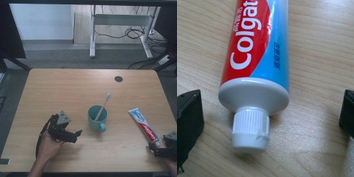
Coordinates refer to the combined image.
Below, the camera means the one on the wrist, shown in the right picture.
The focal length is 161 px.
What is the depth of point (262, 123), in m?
0.07
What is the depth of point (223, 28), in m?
0.14
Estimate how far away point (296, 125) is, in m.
0.10
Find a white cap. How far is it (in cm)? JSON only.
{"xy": [251, 128], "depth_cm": 7.1}
